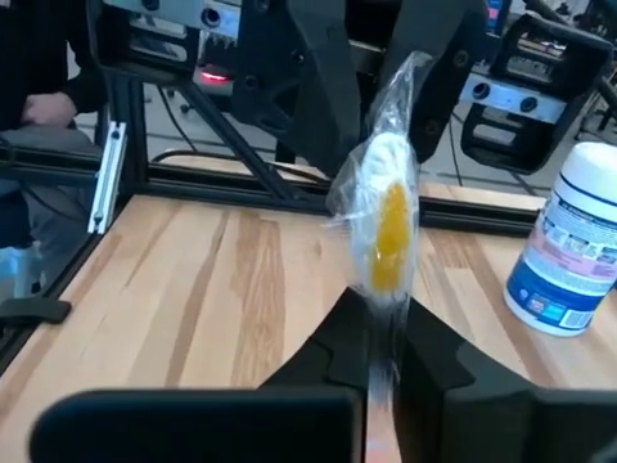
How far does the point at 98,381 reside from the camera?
367 mm

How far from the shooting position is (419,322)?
8.1 cm

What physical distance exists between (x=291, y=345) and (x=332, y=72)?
0.359 metres

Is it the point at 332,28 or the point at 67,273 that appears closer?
the point at 332,28

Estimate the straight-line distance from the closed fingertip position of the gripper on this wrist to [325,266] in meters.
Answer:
0.442

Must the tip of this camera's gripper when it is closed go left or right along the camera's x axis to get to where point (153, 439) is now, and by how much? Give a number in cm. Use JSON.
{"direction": "left", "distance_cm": 3.1}

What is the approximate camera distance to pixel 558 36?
0.143 metres

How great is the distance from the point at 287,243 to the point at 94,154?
334 millimetres

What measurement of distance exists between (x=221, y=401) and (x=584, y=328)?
0.577 m

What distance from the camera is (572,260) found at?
0.439m

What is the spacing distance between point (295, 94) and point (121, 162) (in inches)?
19.57

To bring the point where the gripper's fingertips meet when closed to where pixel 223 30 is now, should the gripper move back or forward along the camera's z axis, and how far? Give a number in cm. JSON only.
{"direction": "forward", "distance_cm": 3.7}

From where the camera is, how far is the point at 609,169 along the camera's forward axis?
39.9 cm

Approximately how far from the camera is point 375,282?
87 millimetres

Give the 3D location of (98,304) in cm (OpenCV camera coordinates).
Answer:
(-21.5, 7.5, 44.3)

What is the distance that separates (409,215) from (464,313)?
0.470 metres

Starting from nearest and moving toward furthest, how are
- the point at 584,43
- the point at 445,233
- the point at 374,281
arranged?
the point at 374,281
the point at 584,43
the point at 445,233

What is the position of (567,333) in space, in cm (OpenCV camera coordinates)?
(31.3, 12.3, 48.2)

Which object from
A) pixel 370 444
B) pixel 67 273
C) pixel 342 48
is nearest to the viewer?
pixel 342 48

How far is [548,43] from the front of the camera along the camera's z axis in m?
0.147

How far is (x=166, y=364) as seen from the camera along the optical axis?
0.390 meters

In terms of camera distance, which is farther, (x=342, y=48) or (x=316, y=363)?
(x=342, y=48)

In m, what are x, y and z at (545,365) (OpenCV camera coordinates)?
(0.265, 0.150, 0.447)

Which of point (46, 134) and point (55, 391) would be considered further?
point (46, 134)

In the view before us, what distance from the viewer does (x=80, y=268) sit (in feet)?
1.594

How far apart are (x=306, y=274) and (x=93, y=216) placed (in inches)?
11.11

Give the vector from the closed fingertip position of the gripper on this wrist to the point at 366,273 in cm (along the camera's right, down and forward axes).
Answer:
(-0.5, -1.0, -2.1)
